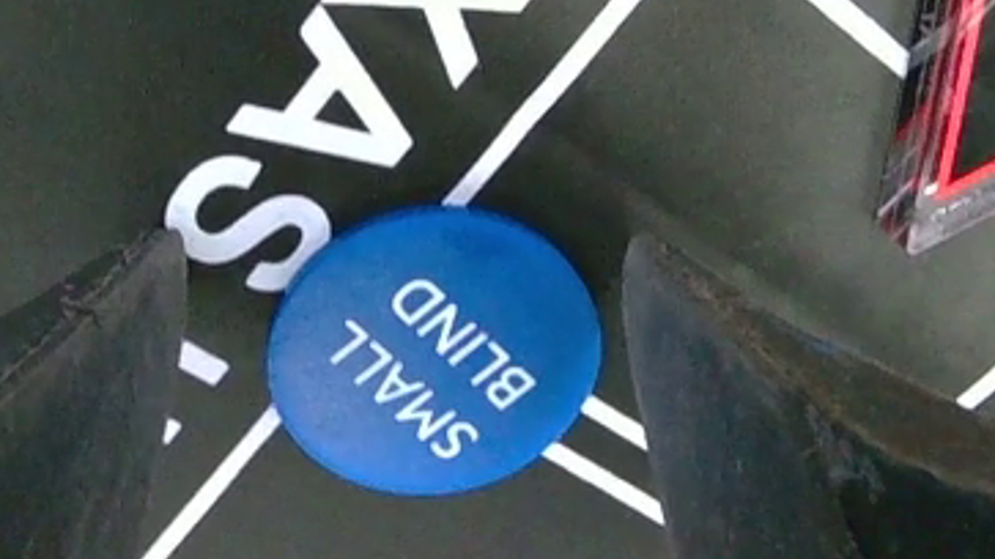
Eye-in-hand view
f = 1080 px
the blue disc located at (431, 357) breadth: 4.9cm
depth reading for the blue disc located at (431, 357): 15.6cm
